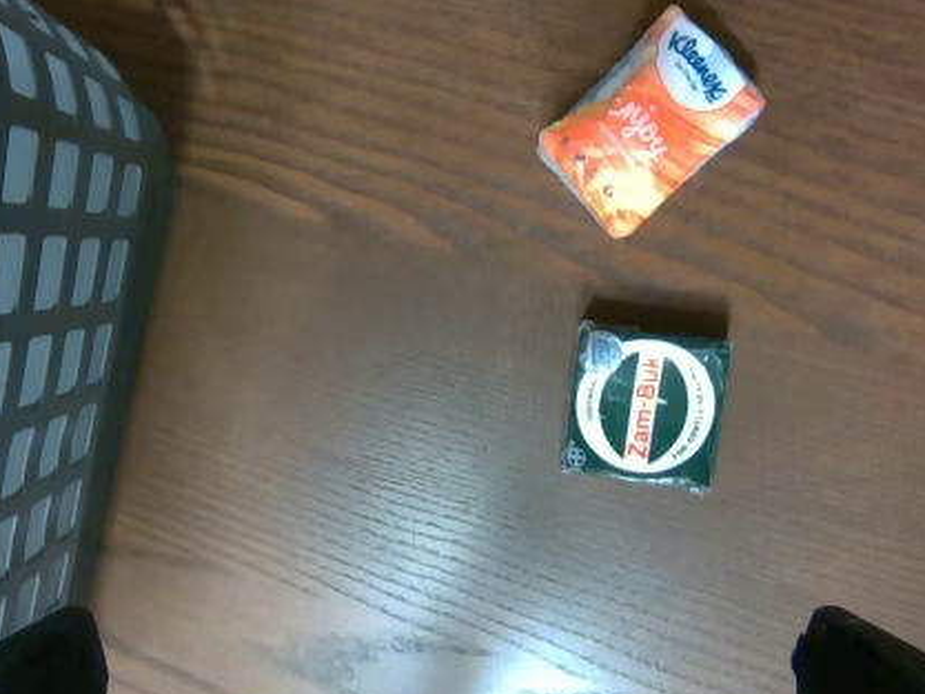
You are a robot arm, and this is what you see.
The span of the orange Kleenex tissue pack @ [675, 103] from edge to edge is 5 cm.
